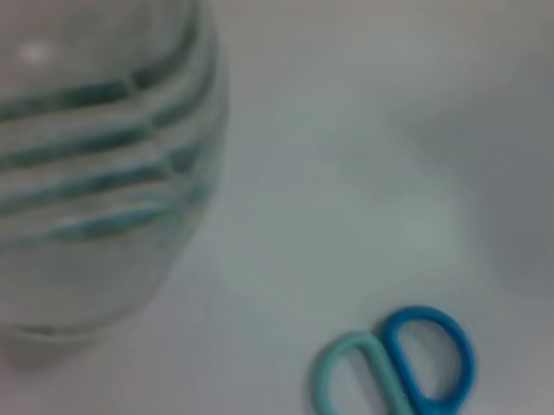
what is distance of point (431, 218) to the camera
Answer in mm. -> 235
what is distance of point (234, 343) to the camera
Answer in mm. -> 210
what is distance of point (321, 198) to the camera
Answer in mm. -> 227
